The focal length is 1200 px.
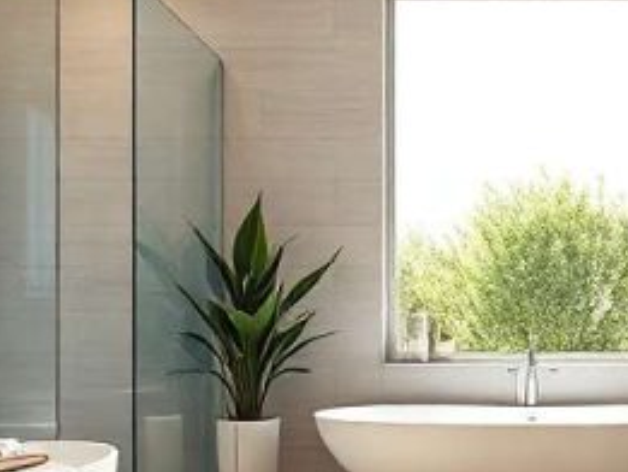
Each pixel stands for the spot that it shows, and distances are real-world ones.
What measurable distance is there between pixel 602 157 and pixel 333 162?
4.49 ft

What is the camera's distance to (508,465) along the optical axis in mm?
4372

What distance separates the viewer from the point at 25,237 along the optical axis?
4250 millimetres

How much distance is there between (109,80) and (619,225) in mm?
2608

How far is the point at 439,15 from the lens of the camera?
20.0 feet

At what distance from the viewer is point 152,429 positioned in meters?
4.74

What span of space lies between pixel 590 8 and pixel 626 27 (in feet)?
0.68

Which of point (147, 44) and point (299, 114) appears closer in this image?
point (147, 44)

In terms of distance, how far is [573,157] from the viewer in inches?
237

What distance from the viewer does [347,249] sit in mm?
5844

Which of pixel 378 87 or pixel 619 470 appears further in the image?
pixel 378 87

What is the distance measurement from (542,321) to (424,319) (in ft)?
2.52

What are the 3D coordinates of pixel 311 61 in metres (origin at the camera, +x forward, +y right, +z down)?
(5.95, 0.00, -0.84)

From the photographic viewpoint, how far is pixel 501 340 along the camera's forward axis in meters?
6.18

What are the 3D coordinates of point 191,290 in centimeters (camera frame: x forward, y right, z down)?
(525, -51, 24)

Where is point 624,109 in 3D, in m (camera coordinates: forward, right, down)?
(5.96, 1.57, -0.65)

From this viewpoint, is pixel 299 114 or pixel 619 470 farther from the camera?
pixel 299 114

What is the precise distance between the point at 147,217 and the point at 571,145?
2.38 metres

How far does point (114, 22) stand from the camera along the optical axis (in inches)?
234

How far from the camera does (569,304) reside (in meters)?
6.16

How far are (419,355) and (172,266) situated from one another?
4.73 feet
